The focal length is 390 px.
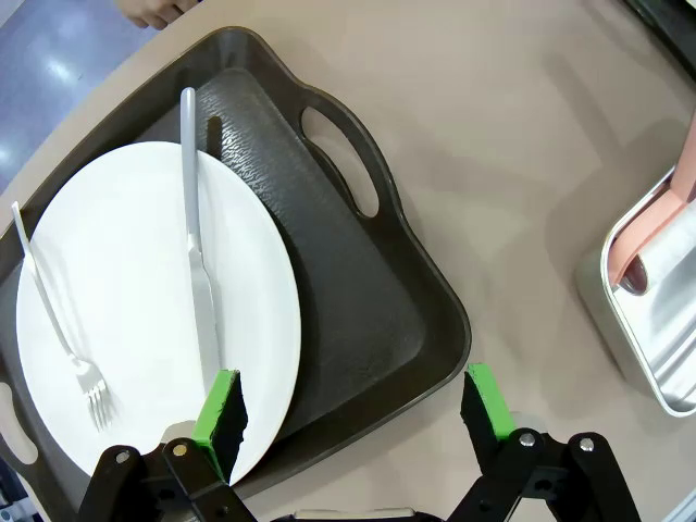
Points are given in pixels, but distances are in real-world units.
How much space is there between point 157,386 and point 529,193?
280mm

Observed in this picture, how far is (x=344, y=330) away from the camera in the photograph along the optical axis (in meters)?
0.237

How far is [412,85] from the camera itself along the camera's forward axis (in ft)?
0.837

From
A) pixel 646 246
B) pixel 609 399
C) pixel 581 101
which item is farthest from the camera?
pixel 581 101

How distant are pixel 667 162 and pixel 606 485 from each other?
10.94 inches

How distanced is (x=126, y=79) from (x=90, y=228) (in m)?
0.145

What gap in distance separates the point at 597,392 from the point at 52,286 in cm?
40.6

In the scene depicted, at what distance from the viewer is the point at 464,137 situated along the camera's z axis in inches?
9.72

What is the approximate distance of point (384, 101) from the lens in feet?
0.840

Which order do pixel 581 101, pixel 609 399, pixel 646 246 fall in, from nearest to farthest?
pixel 646 246 → pixel 609 399 → pixel 581 101

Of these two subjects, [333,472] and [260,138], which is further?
[260,138]

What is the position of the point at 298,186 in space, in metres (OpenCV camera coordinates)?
(-0.031, -0.053, 0.253)

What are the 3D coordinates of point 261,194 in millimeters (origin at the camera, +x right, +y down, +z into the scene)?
(-57, -49, 256)

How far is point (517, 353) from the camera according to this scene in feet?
0.746

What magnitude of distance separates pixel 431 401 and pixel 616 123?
0.242 metres

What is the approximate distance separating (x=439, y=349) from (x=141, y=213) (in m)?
0.214

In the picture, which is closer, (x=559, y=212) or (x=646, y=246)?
(x=646, y=246)

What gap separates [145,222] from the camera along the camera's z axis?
9.66 inches

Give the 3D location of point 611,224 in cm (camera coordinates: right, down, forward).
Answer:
(18.1, -2.9, 22.8)

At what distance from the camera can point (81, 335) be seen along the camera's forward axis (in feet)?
0.815

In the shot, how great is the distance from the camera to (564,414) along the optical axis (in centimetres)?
21.8

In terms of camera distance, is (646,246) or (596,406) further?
(596,406)

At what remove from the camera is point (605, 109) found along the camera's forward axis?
23.6cm
